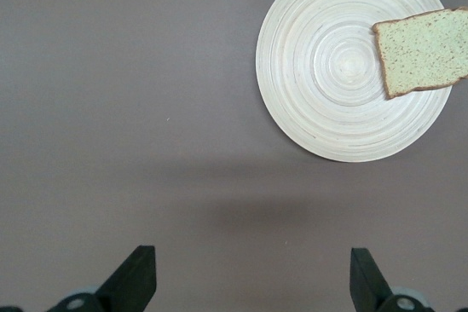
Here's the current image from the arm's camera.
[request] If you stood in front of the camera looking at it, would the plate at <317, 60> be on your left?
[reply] yes
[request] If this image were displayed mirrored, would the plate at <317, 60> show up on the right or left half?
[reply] left
